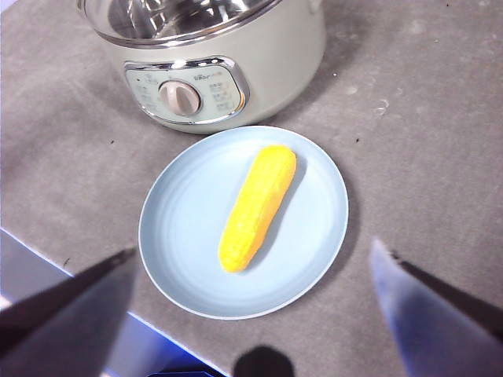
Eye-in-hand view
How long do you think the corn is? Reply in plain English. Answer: Tip to tip, the corn measures about 13.2 centimetres.
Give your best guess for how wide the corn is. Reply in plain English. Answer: For the corn, the width is 3.8 centimetres.
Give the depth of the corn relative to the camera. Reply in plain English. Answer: Seen from the camera, the corn lies at a depth of 31.4 centimetres.
